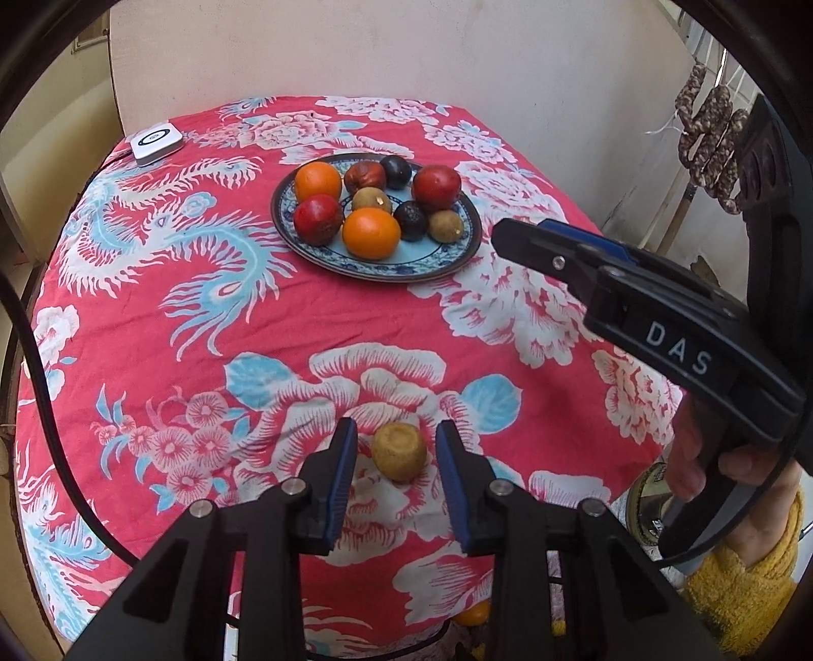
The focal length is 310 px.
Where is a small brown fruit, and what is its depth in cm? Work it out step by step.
Position in the image: (399, 451)
Edge pixels: (371, 452), (427, 452)
Apparent span = 427 − 371 = 56 px
Real span ≈ 2.3 cm
Distance from the camera = focal length × real span ÷ apparent span = 310 × 2.3 ÷ 56 = 12.7 cm
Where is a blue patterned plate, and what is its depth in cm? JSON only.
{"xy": [442, 265], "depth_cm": 18.9}
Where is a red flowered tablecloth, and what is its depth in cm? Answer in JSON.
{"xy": [153, 316], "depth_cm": 14.2}
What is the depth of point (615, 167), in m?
0.63
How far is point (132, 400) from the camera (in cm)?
11.8
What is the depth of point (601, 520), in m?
0.06
